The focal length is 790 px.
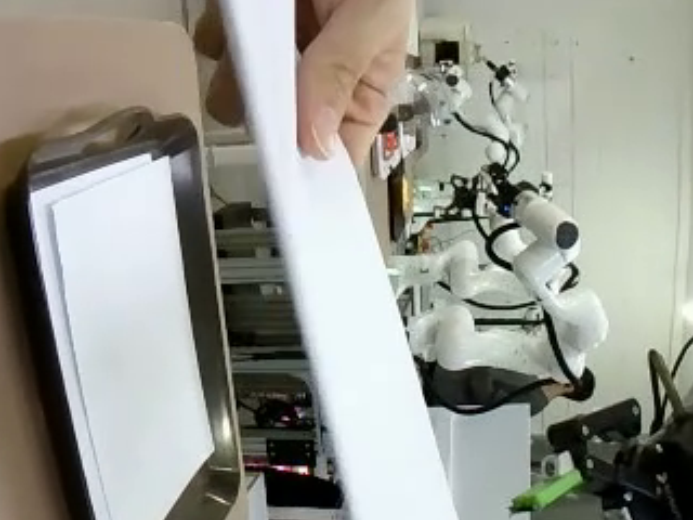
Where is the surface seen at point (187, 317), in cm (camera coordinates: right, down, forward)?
(-14.8, 5.1, 71.5)

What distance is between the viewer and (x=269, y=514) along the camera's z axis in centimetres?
248.8

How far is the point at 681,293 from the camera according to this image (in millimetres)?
4942

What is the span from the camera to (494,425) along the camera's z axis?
2379mm

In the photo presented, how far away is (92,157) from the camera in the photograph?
1.778 feet

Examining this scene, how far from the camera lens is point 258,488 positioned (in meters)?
2.286

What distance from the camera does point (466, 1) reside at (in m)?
4.873

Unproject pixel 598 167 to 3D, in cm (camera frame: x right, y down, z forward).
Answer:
(166.1, -63.8, 499.0)

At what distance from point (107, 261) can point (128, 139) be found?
10.2cm

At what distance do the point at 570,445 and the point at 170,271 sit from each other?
1.294ft

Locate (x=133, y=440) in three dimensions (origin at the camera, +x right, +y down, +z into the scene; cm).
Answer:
(-17.1, 14.1, 59.4)

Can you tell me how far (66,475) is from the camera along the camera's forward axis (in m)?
0.479

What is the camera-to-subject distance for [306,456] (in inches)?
94.17

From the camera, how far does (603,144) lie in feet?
16.262

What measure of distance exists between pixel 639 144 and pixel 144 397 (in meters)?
4.868

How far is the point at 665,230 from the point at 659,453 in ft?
16.214
